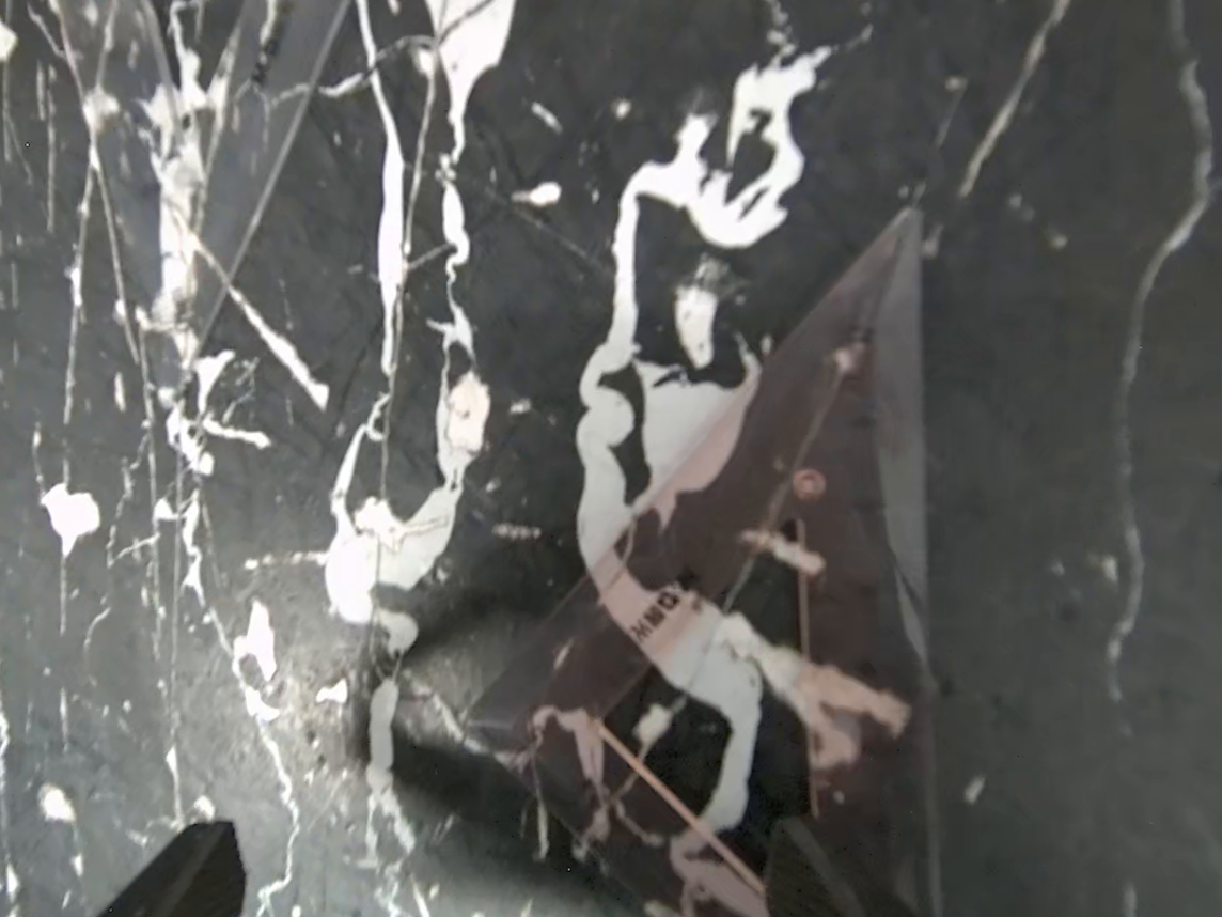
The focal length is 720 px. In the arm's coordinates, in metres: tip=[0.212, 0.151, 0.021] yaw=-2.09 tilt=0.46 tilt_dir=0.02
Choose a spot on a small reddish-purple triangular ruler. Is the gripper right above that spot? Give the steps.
Small reddish-purple triangular ruler: at (766, 575)
Where the gripper would land: (563, 804)
Offset right in the picture ~ 0.027 m
Offset up in the picture ~ 0.035 m
Picture right, in the arm's axes = (cos(yaw), sin(yaw)) = (cos(-2.09), sin(-2.09)) = (-0.496, -0.868)
Picture up, in the arm's axes = (-sin(yaw), cos(yaw)) = (0.868, -0.496)
Move = offset right * picture right + offset up * picture up = 0.027 * (-0.496, -0.868) + 0.035 * (0.868, -0.496) = (0.017, -0.041) m
Target = tip + move = (0.212, 0.151) + (0.017, -0.041) = (0.229, 0.110) m
Length of the move = sqrt(0.017**2 + (-0.041)**2) = 0.044 m
Lined up (within 0.02 m)? 0.044 >= 0.02, so no
